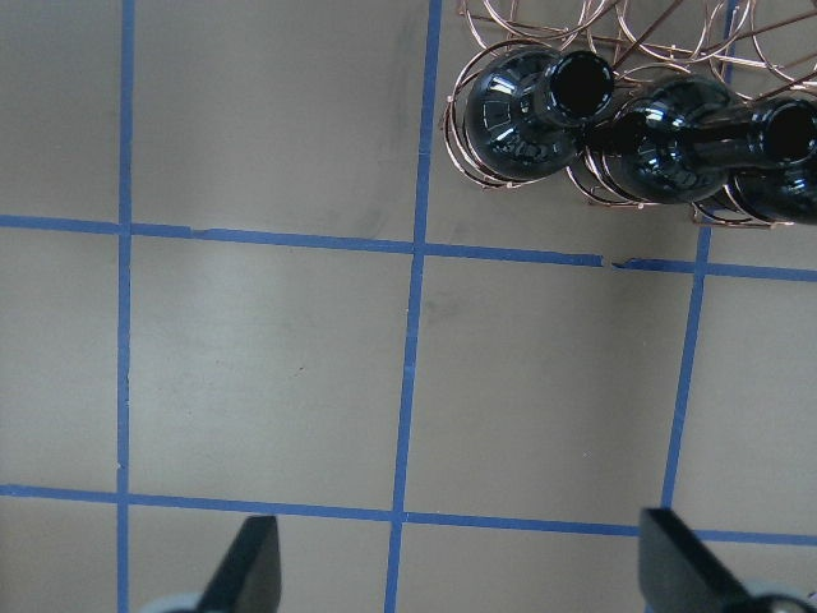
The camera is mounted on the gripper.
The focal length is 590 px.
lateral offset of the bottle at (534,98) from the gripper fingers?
4.8cm to the right
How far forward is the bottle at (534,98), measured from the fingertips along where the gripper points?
14.5cm
